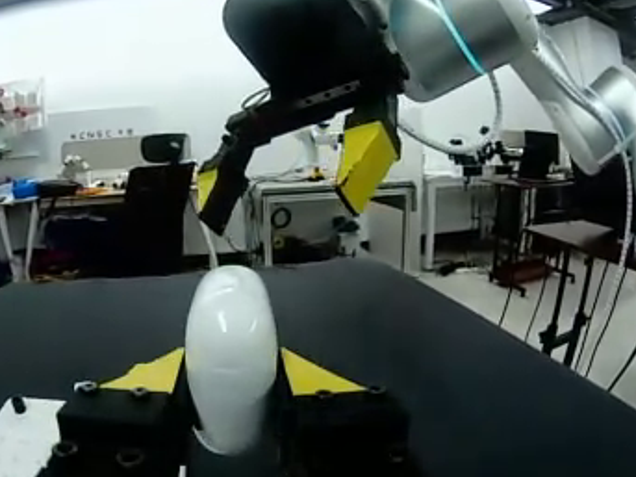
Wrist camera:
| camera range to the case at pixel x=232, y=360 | 8.3cm. |
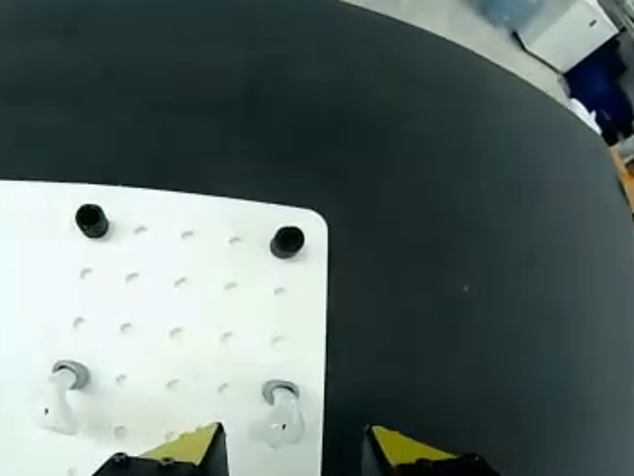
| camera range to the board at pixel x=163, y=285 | 13.8cm. |
